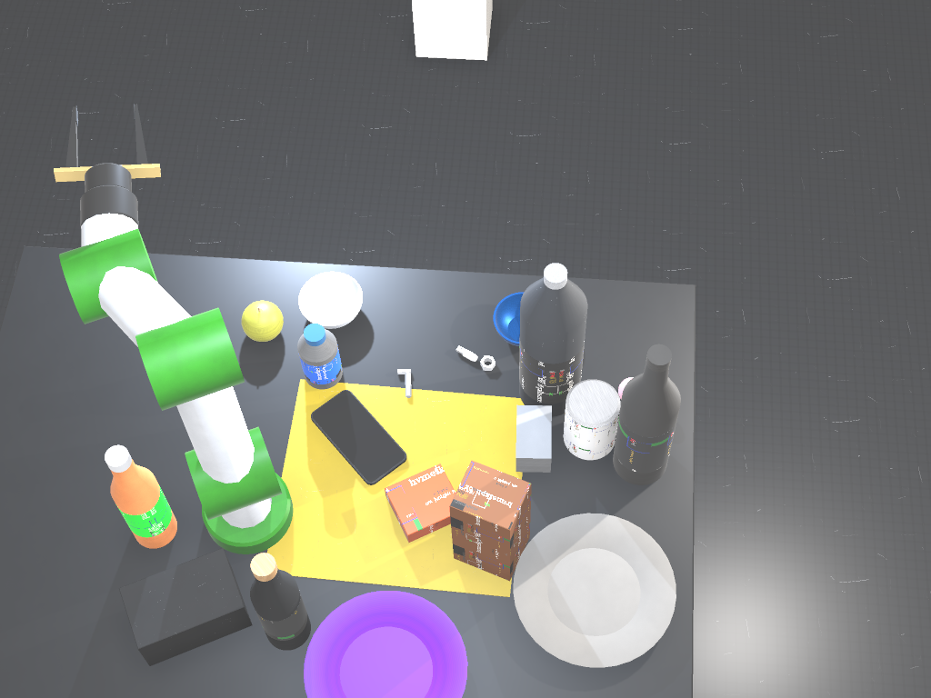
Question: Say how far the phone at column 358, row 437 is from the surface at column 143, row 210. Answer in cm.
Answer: 117 cm

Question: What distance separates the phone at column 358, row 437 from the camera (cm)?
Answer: 205 cm

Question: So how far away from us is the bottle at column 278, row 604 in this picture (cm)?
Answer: 178 cm

